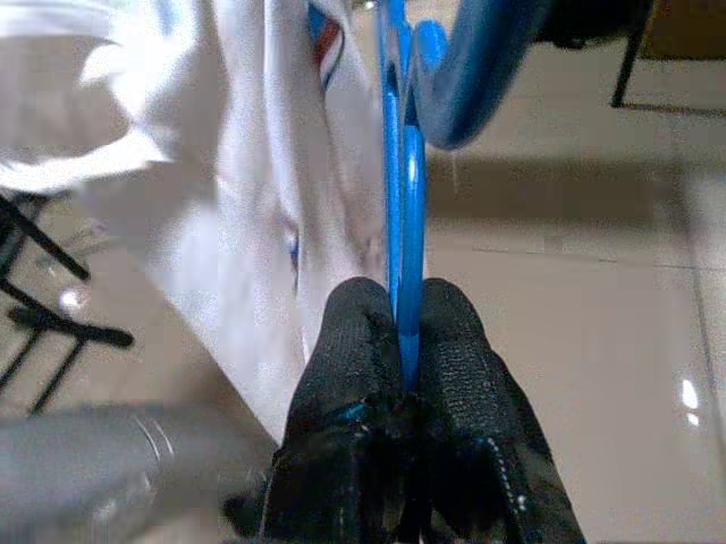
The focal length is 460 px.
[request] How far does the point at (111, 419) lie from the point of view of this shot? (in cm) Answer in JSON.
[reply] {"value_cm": 33}
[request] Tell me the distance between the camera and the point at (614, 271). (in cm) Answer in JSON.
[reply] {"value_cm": 89}
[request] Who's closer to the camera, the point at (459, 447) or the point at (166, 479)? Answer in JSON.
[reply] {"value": "point at (459, 447)"}
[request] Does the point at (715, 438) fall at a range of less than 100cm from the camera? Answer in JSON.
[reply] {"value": true}
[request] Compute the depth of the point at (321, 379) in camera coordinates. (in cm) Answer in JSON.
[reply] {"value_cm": 7}
